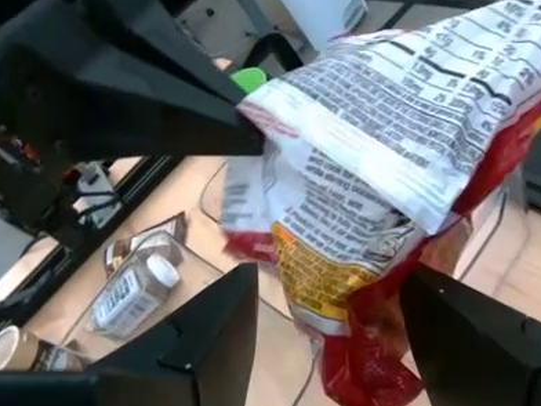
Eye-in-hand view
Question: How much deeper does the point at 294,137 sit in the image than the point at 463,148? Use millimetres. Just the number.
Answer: 20

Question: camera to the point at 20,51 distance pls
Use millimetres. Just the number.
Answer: 127

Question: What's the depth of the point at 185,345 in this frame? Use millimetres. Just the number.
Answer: 65

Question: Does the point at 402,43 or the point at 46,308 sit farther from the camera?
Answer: point at 46,308

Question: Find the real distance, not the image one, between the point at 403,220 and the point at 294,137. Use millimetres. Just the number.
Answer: 36

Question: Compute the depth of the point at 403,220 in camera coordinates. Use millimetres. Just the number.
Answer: 97

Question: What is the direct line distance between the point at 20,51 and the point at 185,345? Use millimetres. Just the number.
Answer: 106

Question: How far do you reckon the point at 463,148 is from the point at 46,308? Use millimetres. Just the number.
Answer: 731

